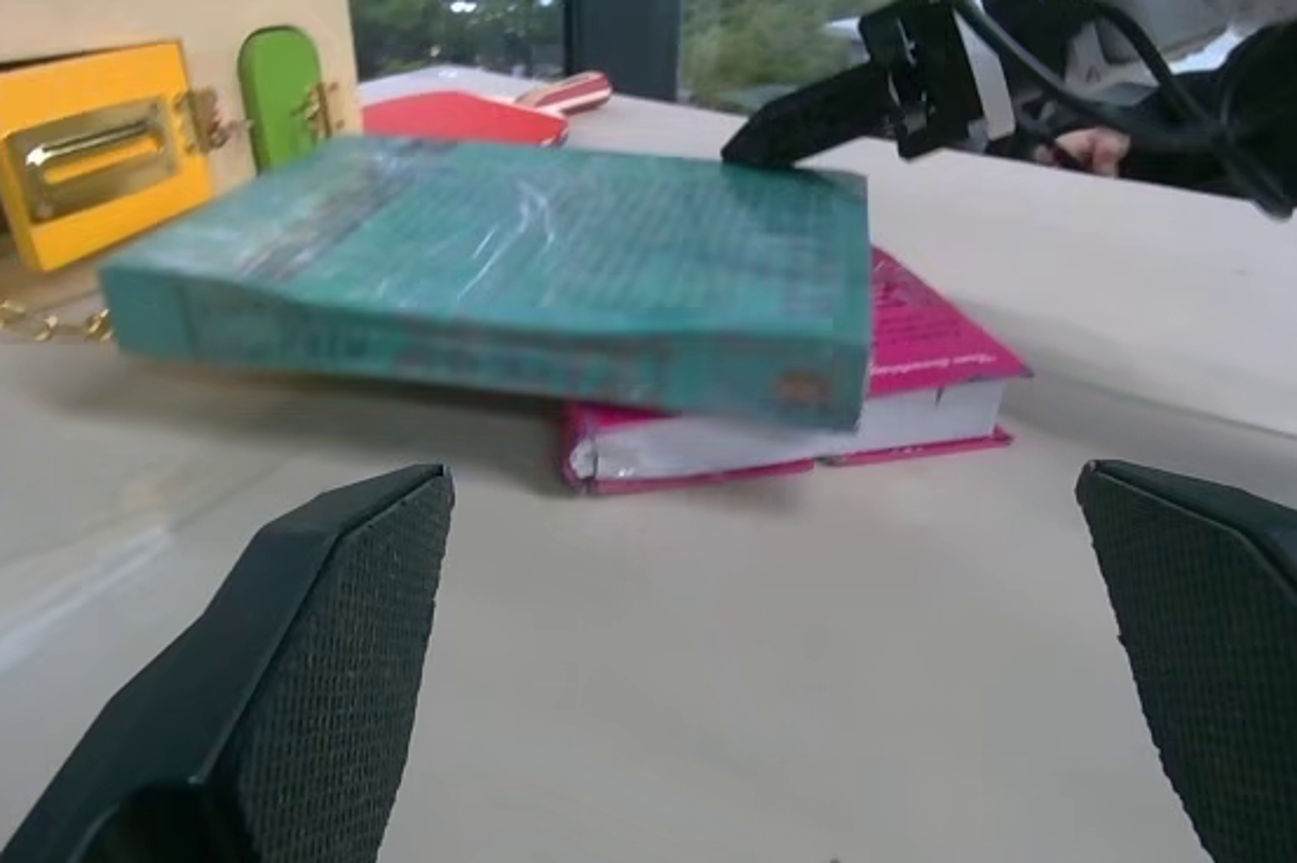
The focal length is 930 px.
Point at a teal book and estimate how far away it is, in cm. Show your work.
Position in the image: (674, 284)
Opposite edges: (157, 231), (871, 306)
Span in the image = √((871 − 157)² + (306 − 231)²) = 718 px
Real span ≈ 24.3 cm
Distance from the camera = focal length × real span / span in the image = 930 × 24.3 / 718 = 31.5 cm
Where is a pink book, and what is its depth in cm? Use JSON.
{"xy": [941, 374], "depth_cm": 30.3}
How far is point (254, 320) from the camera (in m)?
0.288
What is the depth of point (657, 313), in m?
0.280
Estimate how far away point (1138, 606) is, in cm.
9.1
